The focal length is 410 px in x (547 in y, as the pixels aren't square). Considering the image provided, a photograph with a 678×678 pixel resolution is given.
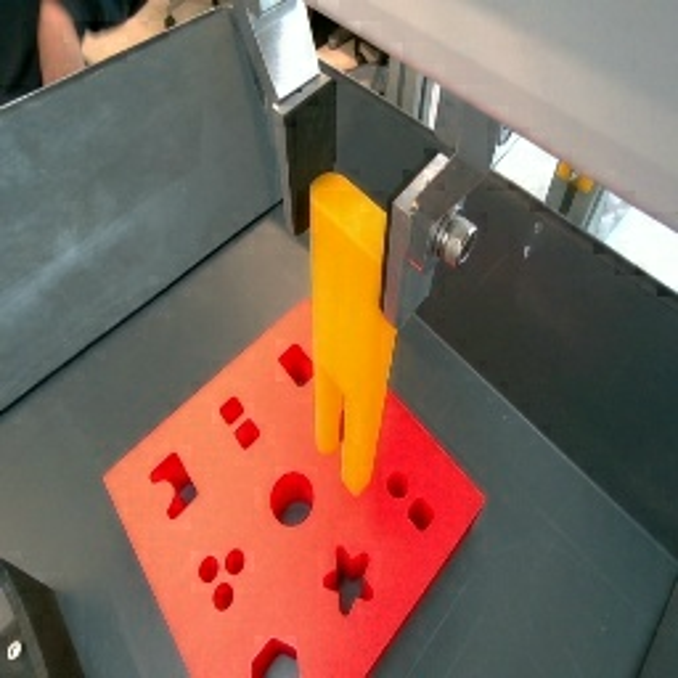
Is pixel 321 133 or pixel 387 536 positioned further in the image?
pixel 387 536

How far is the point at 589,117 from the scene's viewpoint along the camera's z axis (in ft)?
0.212

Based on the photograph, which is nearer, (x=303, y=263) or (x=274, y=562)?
(x=274, y=562)

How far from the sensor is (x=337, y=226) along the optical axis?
0.475ft

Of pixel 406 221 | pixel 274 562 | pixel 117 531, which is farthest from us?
pixel 117 531

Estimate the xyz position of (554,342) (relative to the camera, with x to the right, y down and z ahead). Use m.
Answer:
(0.204, 0.003, 0.375)

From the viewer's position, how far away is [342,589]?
345mm

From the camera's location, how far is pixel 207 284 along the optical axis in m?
0.522

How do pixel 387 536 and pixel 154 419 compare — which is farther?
pixel 154 419

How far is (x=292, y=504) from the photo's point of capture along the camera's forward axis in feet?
1.246

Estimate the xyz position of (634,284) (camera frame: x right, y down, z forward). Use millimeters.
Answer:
(230, -31, 310)

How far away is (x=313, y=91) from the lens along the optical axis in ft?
0.445

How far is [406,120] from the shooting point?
432mm

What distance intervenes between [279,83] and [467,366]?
379mm

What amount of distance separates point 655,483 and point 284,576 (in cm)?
32.0

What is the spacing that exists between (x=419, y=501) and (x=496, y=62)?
0.306 meters

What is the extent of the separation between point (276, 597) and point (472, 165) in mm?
276

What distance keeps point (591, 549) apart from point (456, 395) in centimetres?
15.7

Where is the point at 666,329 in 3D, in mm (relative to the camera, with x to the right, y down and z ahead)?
(248, -5, 303)

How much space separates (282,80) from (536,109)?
8.6 centimetres

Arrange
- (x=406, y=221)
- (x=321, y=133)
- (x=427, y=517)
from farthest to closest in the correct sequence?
(x=427, y=517), (x=321, y=133), (x=406, y=221)

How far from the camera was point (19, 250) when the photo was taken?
449 mm

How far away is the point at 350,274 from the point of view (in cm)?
15.1
